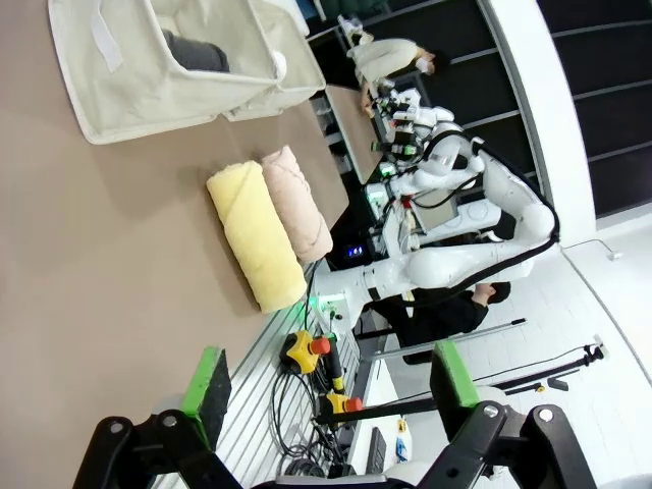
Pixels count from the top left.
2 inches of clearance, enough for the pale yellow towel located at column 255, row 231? no
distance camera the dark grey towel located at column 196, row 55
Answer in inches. The estimated depth of the dark grey towel located at column 196, row 55 from the camera is 16.2 inches.
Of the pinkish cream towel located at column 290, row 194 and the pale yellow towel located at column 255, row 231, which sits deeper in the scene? Between the pinkish cream towel located at column 290, row 194 and the pale yellow towel located at column 255, row 231, the one lying at greater depth is the pinkish cream towel.
